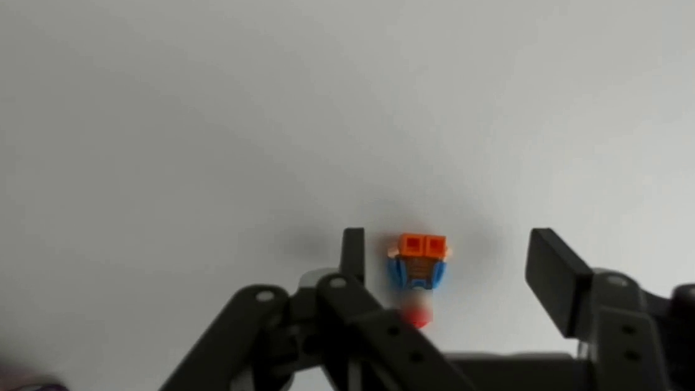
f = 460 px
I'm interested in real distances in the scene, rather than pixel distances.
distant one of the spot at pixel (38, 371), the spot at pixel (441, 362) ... the spot at pixel (38, 371)
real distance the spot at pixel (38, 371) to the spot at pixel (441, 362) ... 16 centimetres
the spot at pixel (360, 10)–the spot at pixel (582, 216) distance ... 12 centimetres
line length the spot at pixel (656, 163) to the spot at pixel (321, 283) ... 15 centimetres
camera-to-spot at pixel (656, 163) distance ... 18 centimetres
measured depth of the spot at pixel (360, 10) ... 19 centimetres
